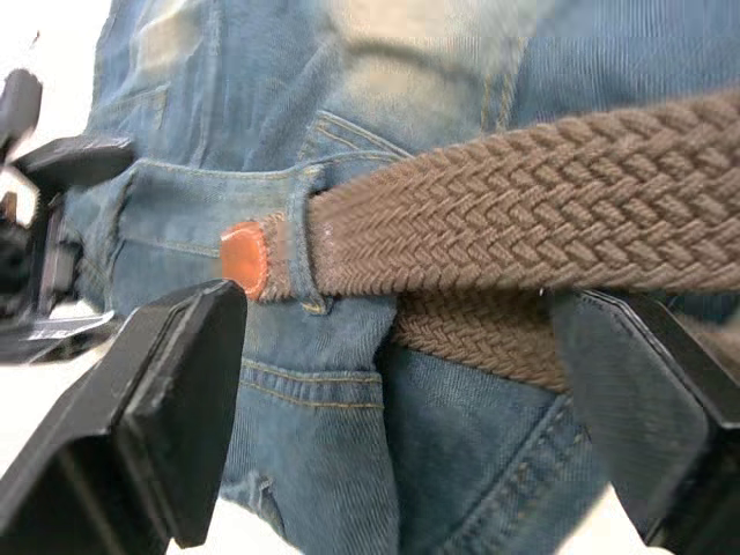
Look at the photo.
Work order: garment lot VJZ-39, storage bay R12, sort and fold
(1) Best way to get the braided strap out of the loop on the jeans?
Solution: Slide it out gently, don't yank
(2) how far away is the surface at [657, 485] from the camera in this shot
Use mm. Digits only.
Solution: 65
(3) Under 40 mm from the camera, the surface at [500, 183]?
Solution: no
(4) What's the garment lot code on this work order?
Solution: VJZ-39
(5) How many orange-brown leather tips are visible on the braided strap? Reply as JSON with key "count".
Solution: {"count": 1}
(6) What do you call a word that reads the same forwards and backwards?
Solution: A palindrome
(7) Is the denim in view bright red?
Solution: No, the denim is blue.
(8) Who's closer to the camera, the belt @ [520, 219] or the surface at [392, 67]?
Solution: belt @ [520, 219]
